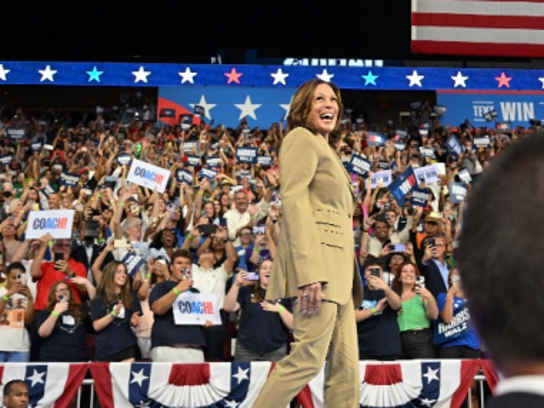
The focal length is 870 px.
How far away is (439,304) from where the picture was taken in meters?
7.44

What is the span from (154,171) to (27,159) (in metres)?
5.06

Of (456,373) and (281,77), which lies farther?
(281,77)

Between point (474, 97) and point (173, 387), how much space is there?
1228 centimetres

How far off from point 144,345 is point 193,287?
63 cm

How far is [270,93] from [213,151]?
4480 mm

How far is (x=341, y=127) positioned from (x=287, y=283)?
1136cm

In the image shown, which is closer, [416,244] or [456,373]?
[456,373]

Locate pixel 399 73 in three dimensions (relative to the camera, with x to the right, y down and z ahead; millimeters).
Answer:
(2482, -2553, 16828)

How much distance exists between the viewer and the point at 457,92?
17.3 metres

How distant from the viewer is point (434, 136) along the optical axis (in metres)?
15.2

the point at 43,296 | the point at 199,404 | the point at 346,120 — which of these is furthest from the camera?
the point at 346,120

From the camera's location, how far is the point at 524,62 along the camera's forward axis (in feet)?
65.6

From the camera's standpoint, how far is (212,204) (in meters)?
9.45

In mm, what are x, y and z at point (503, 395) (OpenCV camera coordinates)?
(193, 161, 715)

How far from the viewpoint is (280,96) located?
16.7m

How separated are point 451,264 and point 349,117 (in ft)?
27.9

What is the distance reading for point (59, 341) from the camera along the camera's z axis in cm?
713

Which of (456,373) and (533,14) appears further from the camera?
(533,14)

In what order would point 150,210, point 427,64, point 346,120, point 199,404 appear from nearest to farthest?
point 199,404
point 150,210
point 346,120
point 427,64

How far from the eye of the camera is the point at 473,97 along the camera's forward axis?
17.3 m

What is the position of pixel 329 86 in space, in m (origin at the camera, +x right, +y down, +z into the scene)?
(0.23, -0.48, 3.54)

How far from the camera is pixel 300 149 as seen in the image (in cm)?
340
